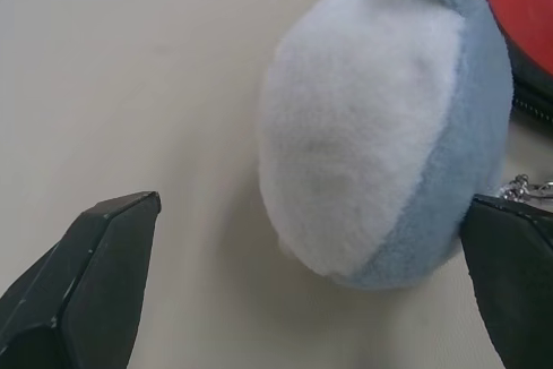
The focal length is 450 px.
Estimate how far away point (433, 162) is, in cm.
8.7
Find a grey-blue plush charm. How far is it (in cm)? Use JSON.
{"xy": [382, 132], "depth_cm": 8.7}
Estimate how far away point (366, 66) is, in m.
0.088
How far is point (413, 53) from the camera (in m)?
0.086
